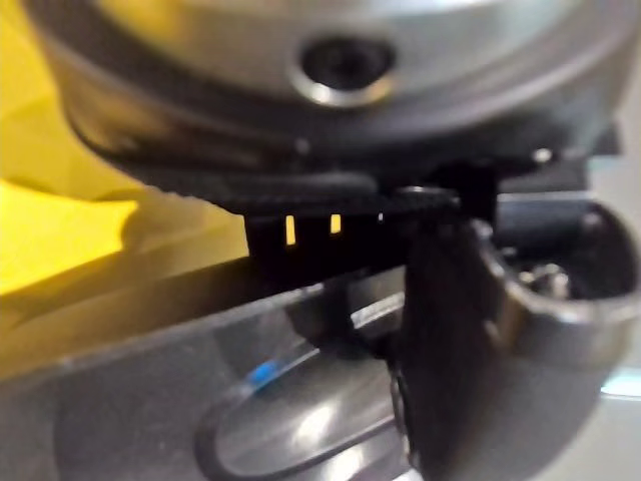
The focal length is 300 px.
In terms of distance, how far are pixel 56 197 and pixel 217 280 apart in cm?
6.4

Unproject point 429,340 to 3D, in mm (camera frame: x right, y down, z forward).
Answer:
(20, 17, 61)

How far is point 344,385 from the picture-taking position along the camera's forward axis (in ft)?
0.296

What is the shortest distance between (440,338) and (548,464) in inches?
1.25

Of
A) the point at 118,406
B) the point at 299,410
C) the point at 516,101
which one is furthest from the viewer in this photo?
the point at 299,410

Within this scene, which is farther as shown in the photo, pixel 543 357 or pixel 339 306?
pixel 339 306

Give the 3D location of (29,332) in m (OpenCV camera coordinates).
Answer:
(-0.069, 0.017, 0.067)

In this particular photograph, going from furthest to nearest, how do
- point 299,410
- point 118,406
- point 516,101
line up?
point 299,410 > point 118,406 > point 516,101

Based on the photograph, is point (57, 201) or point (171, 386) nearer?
point (171, 386)

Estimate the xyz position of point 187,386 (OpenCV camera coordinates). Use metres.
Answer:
(-0.036, 0.032, 0.074)

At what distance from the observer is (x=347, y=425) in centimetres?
9.7

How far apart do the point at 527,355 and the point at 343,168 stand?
1.62 inches

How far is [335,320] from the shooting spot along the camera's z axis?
0.265 feet

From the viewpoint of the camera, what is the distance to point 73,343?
0.206 ft

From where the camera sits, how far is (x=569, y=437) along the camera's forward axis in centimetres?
5.2

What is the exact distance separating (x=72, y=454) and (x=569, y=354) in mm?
101

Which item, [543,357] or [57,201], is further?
[57,201]

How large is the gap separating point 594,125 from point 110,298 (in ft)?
0.362

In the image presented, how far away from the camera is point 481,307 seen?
0.047 meters

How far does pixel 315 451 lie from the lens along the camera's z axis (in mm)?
99

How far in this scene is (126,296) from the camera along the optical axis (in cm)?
7.6

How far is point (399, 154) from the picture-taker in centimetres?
5.0
